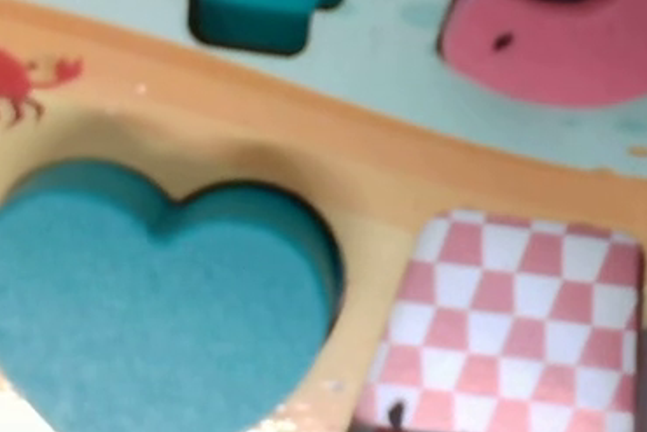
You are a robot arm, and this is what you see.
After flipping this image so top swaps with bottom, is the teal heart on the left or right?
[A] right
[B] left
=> B
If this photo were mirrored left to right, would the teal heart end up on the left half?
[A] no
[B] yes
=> A
